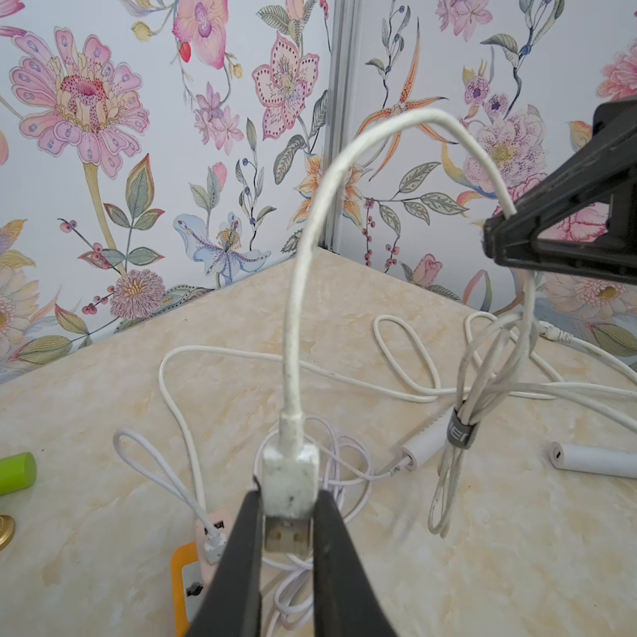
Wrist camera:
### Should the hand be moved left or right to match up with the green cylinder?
left

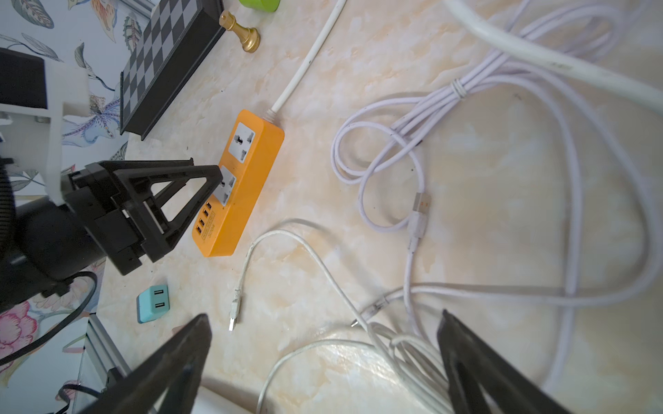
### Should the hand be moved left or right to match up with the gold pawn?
left

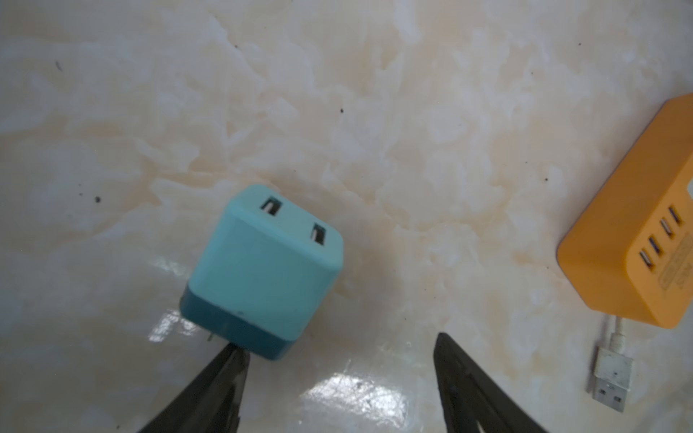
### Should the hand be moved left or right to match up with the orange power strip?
right

